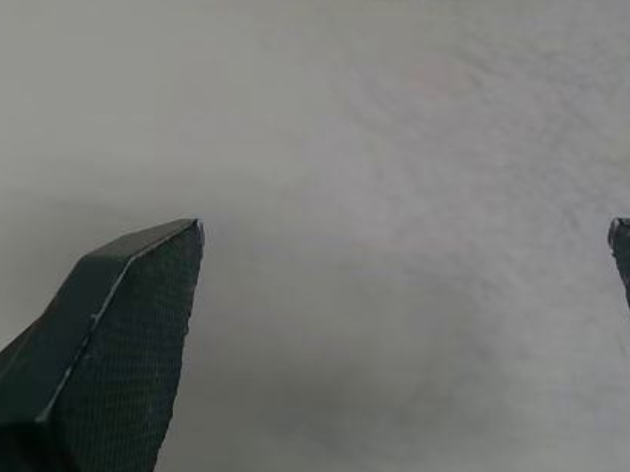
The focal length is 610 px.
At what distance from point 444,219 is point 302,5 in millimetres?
114

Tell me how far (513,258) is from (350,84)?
0.090m

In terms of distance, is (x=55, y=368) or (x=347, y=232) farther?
(x=347, y=232)

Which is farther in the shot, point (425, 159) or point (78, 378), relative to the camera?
point (425, 159)

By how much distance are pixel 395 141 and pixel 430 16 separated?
6.8cm

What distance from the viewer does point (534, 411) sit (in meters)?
0.164

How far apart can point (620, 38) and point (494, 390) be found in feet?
0.535

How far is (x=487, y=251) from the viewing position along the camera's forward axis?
19.1cm

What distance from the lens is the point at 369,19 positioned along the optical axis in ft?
0.798

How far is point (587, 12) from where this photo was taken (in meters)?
0.246

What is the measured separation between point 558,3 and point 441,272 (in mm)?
145

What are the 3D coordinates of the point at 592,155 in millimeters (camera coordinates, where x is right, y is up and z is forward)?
(101, 29, 211)

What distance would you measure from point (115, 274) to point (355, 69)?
6.97 inches

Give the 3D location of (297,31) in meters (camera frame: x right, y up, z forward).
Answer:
(-0.007, 0.084, 0.241)

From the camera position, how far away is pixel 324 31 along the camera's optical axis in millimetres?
241

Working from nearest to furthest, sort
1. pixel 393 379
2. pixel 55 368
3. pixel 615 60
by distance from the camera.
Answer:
pixel 55 368 < pixel 393 379 < pixel 615 60

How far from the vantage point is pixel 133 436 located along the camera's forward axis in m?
0.074

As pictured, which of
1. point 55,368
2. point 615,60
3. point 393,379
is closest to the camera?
point 55,368

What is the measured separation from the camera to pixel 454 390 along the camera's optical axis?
168 mm

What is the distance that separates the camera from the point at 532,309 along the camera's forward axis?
0.180m

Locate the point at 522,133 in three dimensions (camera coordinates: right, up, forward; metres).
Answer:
(0.076, 0.038, 0.216)

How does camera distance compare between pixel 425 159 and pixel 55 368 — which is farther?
pixel 425 159

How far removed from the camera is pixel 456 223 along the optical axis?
197mm
